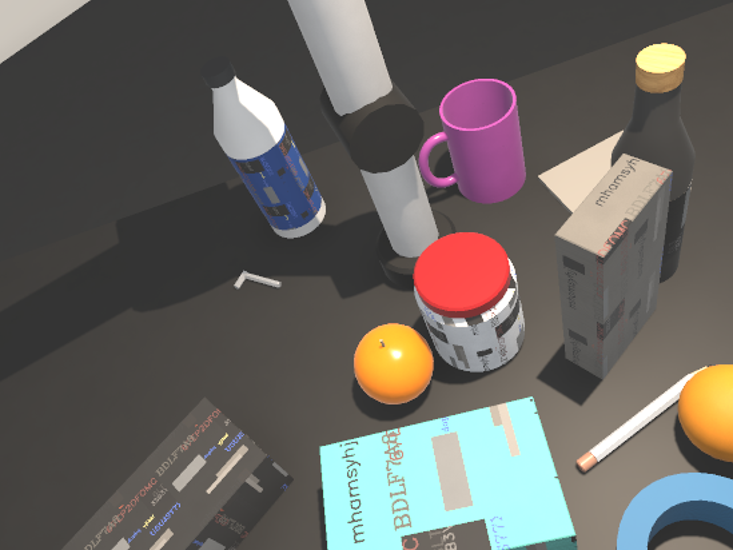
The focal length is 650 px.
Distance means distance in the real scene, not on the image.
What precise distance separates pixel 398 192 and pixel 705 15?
19.40 inches

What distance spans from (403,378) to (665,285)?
0.837 ft

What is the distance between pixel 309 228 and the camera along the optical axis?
747mm

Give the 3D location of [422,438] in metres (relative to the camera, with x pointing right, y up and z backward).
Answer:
(0.043, -0.125, -0.500)

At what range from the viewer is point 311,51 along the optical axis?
1.521 ft

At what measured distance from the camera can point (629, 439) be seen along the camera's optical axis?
522 mm

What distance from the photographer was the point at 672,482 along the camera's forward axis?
17.76 inches

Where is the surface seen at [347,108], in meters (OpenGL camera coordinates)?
(-0.014, 0.127, -0.493)

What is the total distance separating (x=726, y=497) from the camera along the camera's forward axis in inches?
17.20

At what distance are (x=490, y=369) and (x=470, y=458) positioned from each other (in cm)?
11.8

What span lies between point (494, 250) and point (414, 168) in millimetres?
103

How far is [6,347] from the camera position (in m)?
0.78

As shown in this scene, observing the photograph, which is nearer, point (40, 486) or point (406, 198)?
point (406, 198)

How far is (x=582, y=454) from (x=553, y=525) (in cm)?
10.2

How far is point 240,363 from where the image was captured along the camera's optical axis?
672 millimetres

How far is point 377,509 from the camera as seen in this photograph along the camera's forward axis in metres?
0.48

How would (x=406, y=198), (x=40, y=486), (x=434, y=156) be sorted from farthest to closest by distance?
(x=434, y=156) > (x=40, y=486) > (x=406, y=198)

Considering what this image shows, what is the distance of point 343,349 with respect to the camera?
64.7 centimetres

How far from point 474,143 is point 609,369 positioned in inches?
9.62

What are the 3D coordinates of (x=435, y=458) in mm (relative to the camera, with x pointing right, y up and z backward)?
(52, -137, -488)

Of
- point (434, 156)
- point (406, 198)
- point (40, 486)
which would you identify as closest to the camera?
point (406, 198)

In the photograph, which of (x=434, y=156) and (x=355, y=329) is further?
(x=434, y=156)

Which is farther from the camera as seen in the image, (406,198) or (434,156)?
(434,156)
